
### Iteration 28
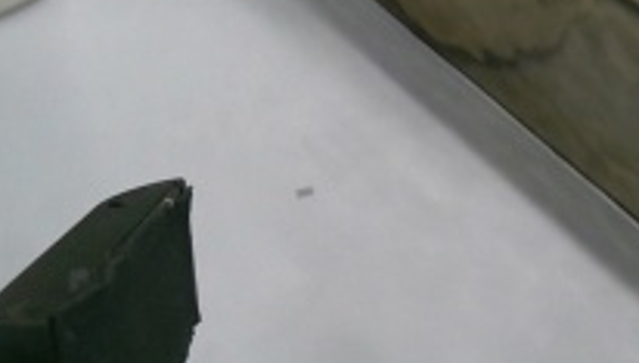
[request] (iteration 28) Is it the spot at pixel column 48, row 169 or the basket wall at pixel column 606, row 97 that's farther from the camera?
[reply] the spot at pixel column 48, row 169

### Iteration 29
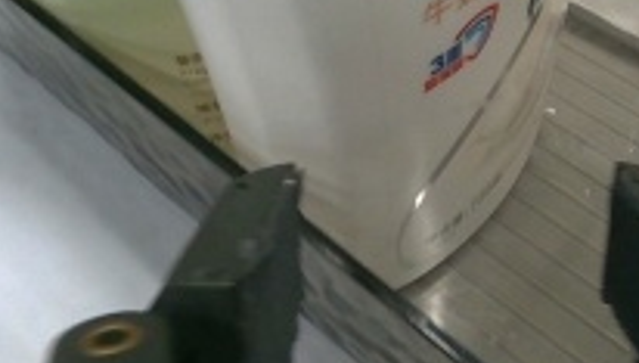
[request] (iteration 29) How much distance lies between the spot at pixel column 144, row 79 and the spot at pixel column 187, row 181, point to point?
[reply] 27 mm
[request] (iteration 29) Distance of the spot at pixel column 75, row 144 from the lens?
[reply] 236 mm
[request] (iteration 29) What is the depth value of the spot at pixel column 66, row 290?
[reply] 209 mm
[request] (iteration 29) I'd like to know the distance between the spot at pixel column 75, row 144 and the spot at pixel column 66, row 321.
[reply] 63 mm
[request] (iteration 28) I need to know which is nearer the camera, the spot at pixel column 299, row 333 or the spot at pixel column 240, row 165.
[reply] the spot at pixel column 299, row 333
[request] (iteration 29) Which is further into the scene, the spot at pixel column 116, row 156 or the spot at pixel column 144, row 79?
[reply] the spot at pixel column 116, row 156
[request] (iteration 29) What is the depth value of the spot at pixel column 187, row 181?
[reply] 172 mm
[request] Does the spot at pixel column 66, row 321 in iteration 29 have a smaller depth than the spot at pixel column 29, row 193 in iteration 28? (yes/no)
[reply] yes
